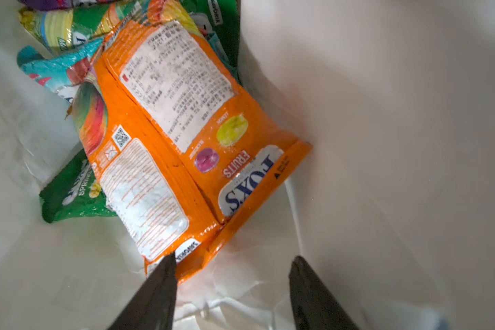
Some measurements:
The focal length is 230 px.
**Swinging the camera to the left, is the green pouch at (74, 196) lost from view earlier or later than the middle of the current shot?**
later

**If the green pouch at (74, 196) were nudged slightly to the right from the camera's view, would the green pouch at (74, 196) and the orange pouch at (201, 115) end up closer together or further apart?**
closer together

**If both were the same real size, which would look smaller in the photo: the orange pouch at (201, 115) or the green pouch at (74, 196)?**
the green pouch

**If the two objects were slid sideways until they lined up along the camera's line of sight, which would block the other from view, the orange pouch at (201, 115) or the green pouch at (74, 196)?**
the orange pouch

